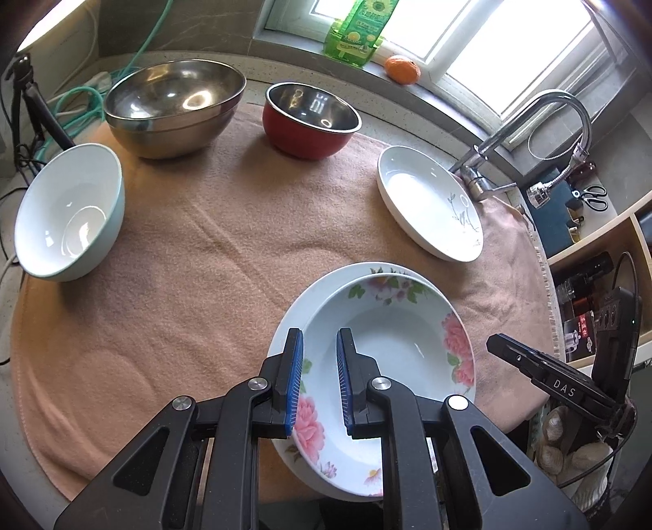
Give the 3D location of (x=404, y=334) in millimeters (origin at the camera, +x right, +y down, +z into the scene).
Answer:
(73, 55, 207)

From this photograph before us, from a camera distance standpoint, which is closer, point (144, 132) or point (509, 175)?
point (144, 132)

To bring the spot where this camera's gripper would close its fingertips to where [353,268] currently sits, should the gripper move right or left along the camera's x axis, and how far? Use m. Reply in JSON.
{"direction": "right", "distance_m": 0.025}

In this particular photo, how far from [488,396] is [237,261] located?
13.09 inches

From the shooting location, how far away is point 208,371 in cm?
15.4

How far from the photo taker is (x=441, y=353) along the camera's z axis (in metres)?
0.206

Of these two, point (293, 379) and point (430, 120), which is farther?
point (430, 120)

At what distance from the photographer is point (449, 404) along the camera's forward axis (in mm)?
63

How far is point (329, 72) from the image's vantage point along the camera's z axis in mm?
363

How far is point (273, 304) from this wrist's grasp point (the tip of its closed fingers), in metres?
0.073

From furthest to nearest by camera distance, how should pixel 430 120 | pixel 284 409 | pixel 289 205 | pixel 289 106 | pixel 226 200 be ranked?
pixel 430 120 > pixel 289 106 > pixel 289 205 > pixel 226 200 > pixel 284 409

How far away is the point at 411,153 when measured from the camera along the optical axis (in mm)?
311

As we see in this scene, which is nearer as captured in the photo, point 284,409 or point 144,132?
point 284,409

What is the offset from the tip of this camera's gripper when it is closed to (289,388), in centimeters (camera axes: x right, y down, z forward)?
(-1.0, 0.5, -5.3)

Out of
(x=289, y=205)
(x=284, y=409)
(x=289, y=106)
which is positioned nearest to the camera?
(x=284, y=409)

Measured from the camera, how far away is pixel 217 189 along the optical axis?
208mm

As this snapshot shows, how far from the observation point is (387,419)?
2.47 inches

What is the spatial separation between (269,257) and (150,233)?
106 mm

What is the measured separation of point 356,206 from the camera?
258 mm

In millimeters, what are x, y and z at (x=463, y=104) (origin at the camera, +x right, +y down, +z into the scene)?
(380, -445, 483)

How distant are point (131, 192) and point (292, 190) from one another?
6.31 inches

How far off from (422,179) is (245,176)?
0.252 m

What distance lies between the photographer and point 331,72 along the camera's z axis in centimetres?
36.4

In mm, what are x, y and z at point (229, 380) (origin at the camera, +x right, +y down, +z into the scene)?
(-65, 77, 157)

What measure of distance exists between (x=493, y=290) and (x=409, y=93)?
1.328ft

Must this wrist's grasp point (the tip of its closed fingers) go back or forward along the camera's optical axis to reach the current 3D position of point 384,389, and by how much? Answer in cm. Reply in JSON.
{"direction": "back", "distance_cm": 5.7}

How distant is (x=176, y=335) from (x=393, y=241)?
0.223 m
